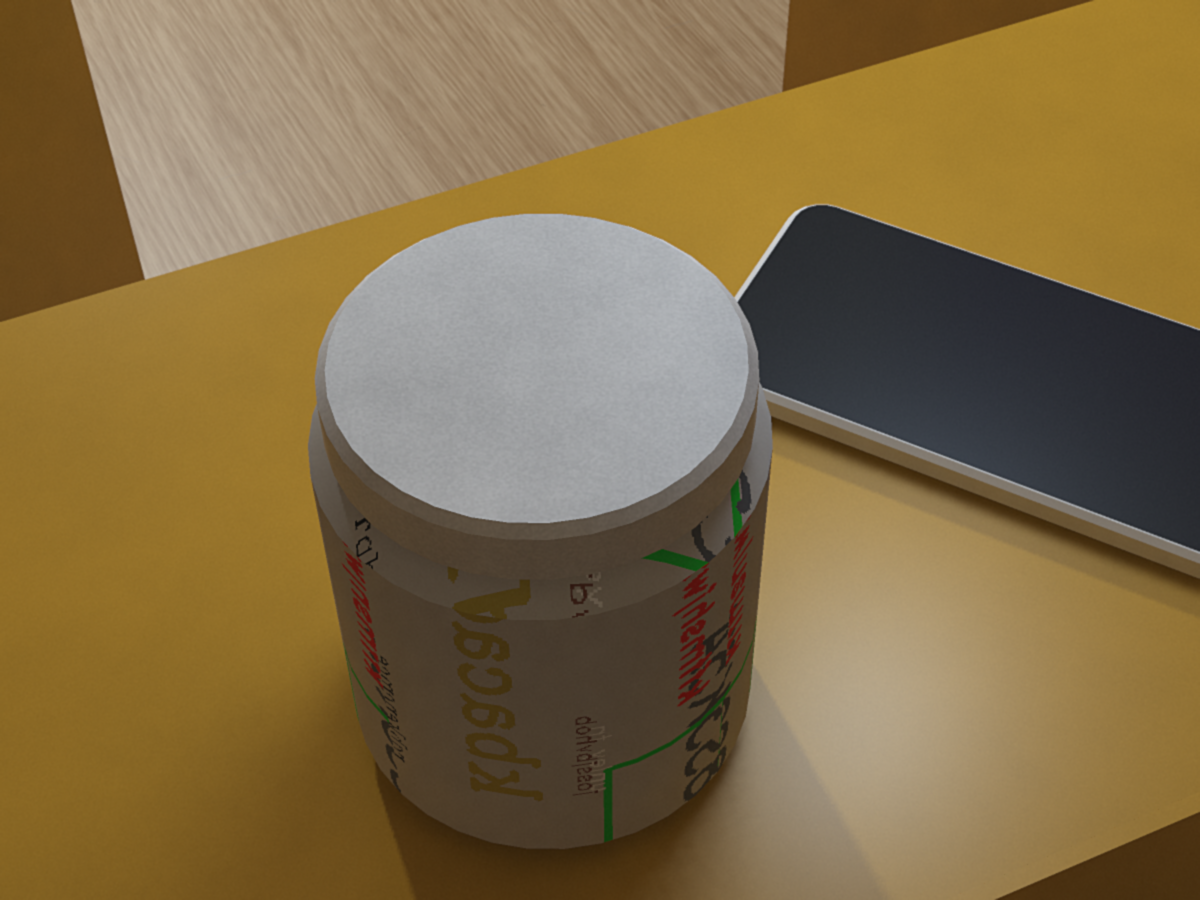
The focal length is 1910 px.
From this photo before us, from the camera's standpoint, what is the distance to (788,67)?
0.896 meters

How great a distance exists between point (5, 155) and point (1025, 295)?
0.346m

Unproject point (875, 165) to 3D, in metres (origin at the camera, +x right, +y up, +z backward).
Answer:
(0.077, 0.079, -0.532)

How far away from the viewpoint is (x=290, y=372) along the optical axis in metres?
0.483

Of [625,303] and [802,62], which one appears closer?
[625,303]

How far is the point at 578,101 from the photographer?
1089mm

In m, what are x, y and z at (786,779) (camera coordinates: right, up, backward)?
(0.040, -0.070, -0.405)

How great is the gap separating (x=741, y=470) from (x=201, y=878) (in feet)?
0.478

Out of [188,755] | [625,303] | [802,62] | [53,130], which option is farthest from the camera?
[802,62]

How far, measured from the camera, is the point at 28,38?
637mm

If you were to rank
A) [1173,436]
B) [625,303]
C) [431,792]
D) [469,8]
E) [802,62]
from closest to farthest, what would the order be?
[625,303] → [431,792] → [1173,436] → [802,62] → [469,8]

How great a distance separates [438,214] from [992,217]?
0.151 metres

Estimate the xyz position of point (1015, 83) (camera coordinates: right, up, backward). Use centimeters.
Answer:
(12.1, 10.7, -55.5)

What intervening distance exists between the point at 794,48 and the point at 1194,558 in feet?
1.637

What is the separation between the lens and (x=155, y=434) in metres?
0.470

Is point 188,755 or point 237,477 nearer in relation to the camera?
point 188,755

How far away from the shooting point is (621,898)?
1.271 feet

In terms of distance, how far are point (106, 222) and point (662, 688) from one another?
17.11 inches

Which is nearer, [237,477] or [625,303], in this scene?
[625,303]

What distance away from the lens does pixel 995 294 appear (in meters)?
0.487

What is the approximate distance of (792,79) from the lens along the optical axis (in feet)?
2.942

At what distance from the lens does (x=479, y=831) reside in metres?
0.388

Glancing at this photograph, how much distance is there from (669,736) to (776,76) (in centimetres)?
78.6
